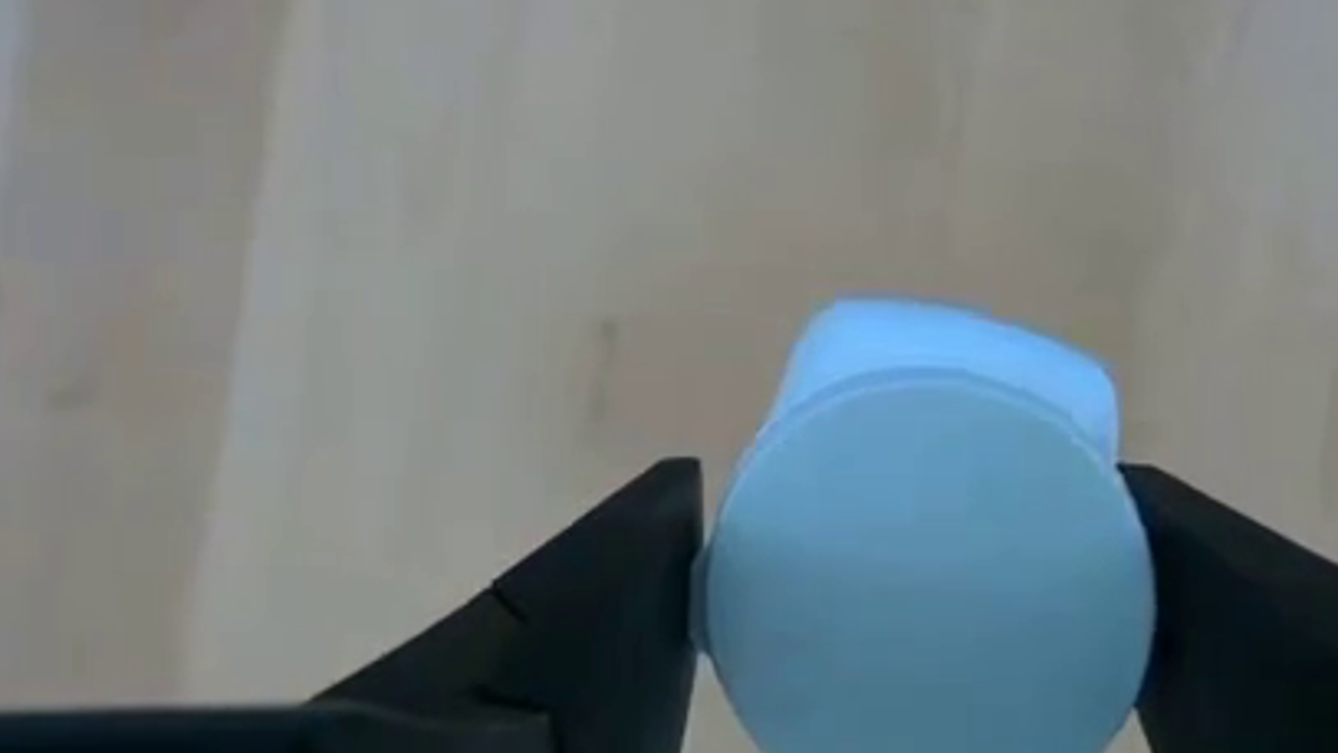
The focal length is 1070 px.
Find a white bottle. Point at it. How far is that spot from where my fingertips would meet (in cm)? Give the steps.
Where the fingertips would meet: pixel (916, 526), depth ≈ 11.0 cm
White bottle: pixel (915, 600), depth ≈ 9.3 cm
Ahead = object depth - fingertip depth = 9.3 - 11.0 = -1.7 cm
Right of the fingertips ≈ -0.2 cm
Down from the fingertips ≈ 0.4 cm
Total distance = √(ahead² + right² + down²) = √((-1.7)² + (-0.2)² + 0.4²) = 1.8 cm
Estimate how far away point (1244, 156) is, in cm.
23.6
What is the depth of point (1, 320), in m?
0.209
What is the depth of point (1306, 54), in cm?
23.6
